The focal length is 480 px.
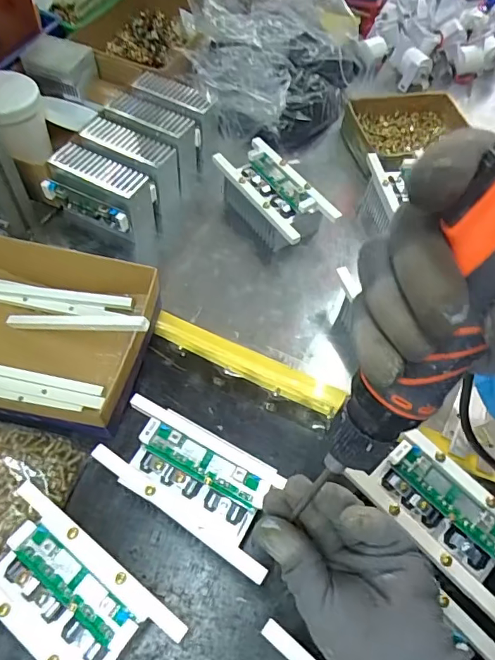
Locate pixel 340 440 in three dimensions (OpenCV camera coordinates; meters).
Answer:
(0.047, 0.056, 0.246)

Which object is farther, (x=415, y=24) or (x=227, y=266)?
(x=415, y=24)

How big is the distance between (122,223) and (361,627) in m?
0.48

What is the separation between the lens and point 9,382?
0.50m

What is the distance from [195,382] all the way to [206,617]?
22.3 centimetres

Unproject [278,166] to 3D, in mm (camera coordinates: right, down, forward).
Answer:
(41, -221, 655)

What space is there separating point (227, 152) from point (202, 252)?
178 mm

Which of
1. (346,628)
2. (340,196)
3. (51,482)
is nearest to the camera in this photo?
(346,628)

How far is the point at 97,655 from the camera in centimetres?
35.9

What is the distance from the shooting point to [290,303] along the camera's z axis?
23.84 inches

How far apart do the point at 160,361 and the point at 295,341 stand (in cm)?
16.0

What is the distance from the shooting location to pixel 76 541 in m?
0.40

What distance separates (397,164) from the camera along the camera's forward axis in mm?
702

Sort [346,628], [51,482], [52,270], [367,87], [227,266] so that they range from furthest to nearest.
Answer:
[367,87], [227,266], [52,270], [51,482], [346,628]

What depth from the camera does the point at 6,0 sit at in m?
0.64

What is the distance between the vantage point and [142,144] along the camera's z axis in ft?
2.02

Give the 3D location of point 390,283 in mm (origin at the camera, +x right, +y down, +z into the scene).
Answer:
(57, -18, 193)

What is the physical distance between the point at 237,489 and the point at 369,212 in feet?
1.48

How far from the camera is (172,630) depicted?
1.206 feet

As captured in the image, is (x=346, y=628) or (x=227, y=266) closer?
(x=346, y=628)

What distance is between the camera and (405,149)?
76.1 centimetres

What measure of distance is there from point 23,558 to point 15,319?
0.25 m
